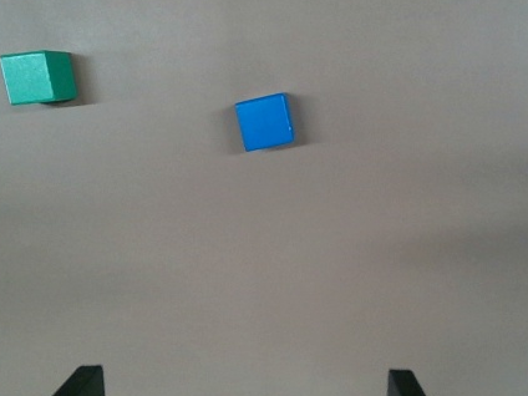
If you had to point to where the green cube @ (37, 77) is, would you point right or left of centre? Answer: left
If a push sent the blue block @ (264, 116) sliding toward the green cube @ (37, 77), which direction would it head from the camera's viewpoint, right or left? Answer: left
